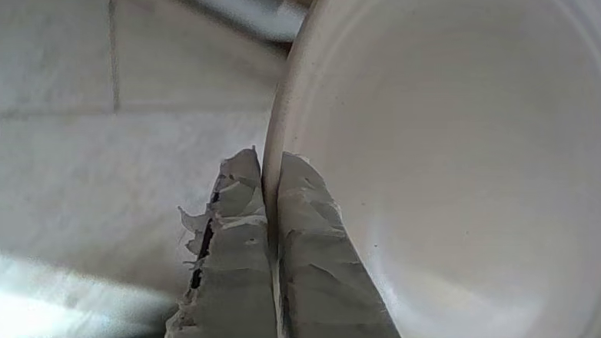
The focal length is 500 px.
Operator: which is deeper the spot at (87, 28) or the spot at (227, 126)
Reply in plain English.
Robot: Depth comparison of the spot at (87, 28) and the spot at (227, 126): the farther is the spot at (227, 126).
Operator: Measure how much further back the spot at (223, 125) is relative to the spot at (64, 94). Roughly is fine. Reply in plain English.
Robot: How much farther the spot at (223, 125) is than the spot at (64, 94) from the camera: 105 mm.
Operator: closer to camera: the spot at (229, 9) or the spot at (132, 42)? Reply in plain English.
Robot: Out of the spot at (229, 9) and the spot at (132, 42), closest to the camera is the spot at (229, 9).
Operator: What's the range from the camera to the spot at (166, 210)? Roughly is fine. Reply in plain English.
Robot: From where the picture was taken, the spot at (166, 210) is about 660 mm away.
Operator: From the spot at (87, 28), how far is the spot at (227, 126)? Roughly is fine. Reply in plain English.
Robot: As the crow flies, the spot at (87, 28) to the spot at (227, 126) is 217 mm.
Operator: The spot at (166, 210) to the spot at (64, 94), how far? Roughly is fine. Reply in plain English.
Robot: The distance separating the spot at (166, 210) and the spot at (64, 94) is roughly 201 mm.
